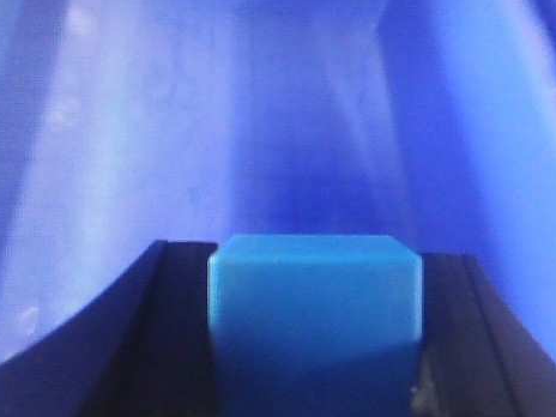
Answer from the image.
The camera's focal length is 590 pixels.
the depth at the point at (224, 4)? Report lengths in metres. 0.532 m
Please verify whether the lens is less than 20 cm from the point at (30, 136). no
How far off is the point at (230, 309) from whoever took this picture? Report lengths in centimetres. 9.2 cm
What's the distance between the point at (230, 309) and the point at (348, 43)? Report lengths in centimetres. 49.0 cm
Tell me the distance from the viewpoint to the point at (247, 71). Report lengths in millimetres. 500 mm
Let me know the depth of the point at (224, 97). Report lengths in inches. 18.9 in
